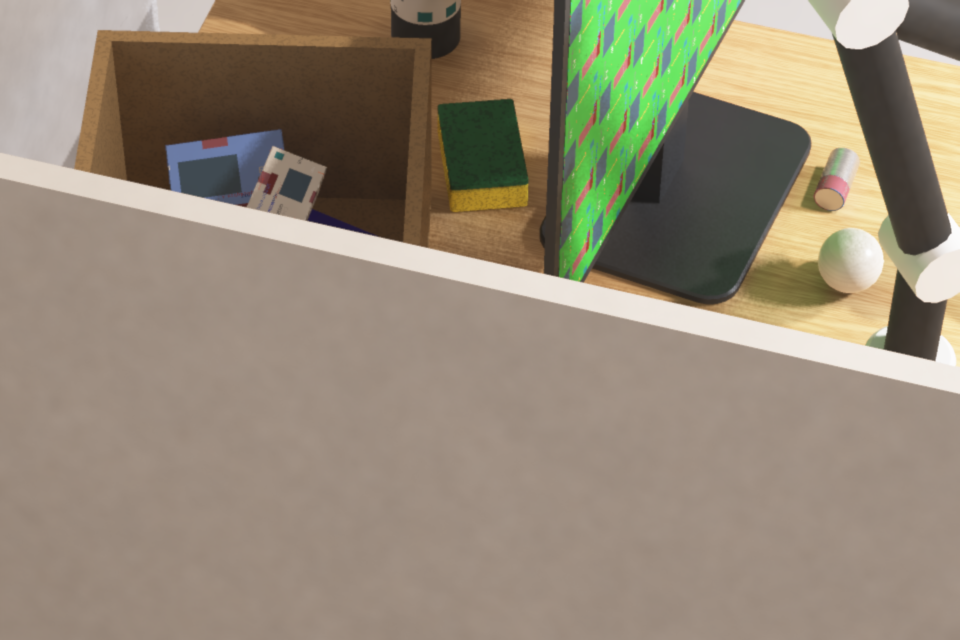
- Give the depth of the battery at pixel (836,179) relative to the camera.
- 2.40 m.
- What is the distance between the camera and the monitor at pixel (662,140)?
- 2.30 m.
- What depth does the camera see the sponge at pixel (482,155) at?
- 2.40 m.
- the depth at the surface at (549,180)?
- 2.05 m.
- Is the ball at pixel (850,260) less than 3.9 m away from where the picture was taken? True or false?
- True.
